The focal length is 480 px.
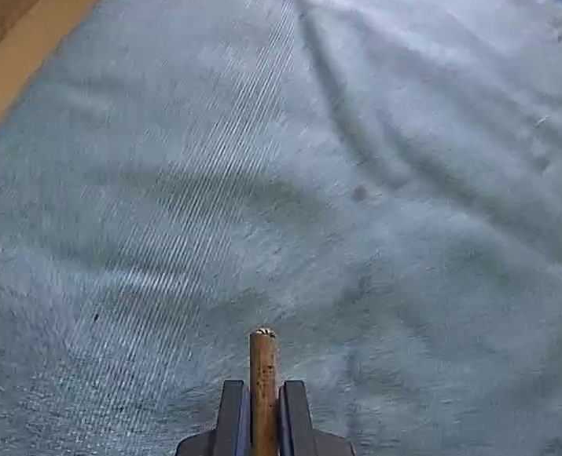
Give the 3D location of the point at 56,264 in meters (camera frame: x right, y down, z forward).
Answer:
(-0.069, 0.010, 0.136)

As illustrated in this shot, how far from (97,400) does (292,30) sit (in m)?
0.181

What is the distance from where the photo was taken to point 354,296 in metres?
0.164

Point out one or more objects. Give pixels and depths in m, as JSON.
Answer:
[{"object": "light blue cloth", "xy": [269, 139], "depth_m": 0.183}]

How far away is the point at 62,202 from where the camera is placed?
14.6 centimetres

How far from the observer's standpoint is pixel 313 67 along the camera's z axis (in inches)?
8.24

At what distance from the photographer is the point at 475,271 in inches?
7.32

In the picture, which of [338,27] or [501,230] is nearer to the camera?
[501,230]

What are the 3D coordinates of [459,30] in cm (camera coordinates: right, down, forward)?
(11.1, -12.5, 26.8)

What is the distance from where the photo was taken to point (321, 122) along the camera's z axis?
0.195 m

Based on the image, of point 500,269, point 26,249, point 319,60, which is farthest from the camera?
point 319,60

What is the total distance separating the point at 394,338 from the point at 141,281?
87 mm

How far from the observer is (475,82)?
0.809 ft

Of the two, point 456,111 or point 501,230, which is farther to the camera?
point 456,111

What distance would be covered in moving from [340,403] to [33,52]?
1.224m

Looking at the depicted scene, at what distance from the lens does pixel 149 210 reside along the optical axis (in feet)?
0.507

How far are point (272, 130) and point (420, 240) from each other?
0.234 feet

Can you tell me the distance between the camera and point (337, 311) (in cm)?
15.9
